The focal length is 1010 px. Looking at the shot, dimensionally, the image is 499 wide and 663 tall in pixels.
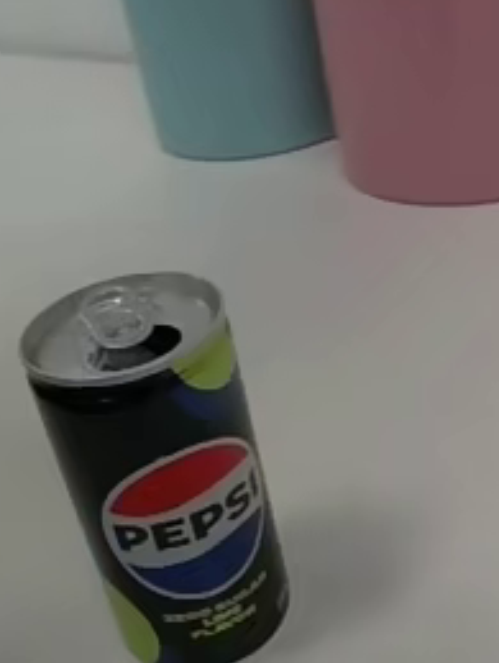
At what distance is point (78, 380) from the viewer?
234 mm

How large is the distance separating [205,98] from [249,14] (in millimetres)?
58

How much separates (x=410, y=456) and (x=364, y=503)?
0.091 ft

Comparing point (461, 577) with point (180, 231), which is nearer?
point (461, 577)

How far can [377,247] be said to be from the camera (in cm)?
49.7

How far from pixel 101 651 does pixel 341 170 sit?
1.192 feet

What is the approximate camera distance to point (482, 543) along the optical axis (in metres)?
0.306

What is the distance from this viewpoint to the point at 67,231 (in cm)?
58.2

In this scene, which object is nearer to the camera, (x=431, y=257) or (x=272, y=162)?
(x=431, y=257)

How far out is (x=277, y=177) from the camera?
597 mm

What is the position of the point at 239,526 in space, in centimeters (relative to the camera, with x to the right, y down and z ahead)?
(-0.3, 5.1, 26.2)

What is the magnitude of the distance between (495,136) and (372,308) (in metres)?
0.123

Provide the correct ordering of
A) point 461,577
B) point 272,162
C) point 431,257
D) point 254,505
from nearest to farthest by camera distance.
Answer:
point 254,505
point 461,577
point 431,257
point 272,162

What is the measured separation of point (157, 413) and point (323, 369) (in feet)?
0.589

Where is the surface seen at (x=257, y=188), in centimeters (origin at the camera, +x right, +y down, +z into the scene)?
(0.5, -8.3, 59.0)

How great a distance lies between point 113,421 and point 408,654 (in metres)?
0.109

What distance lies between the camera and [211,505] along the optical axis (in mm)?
254

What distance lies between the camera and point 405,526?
320mm

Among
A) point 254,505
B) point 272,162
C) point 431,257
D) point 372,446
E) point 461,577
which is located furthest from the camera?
point 272,162

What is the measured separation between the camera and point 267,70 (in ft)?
1.982

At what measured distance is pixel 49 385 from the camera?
0.238 m

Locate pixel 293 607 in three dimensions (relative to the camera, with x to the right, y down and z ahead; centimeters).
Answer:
(1.3, 8.3, 29.8)

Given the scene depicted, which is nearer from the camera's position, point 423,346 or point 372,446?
point 372,446
